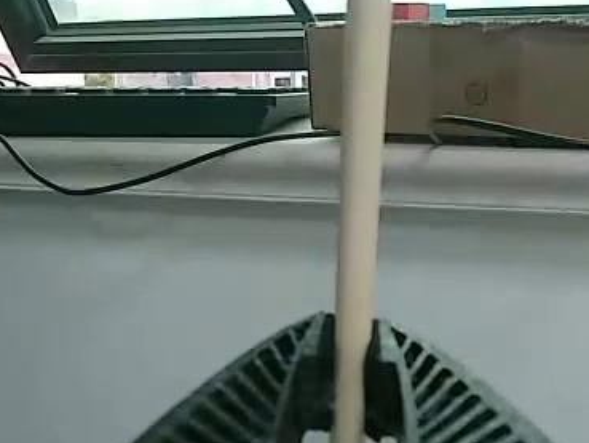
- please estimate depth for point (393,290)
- 38.7 centimetres
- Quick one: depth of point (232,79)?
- 81.8 centimetres
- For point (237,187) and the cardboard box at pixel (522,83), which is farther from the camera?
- Point (237,187)
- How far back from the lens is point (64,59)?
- 87.5 centimetres
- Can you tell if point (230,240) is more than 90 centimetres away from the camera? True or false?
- False
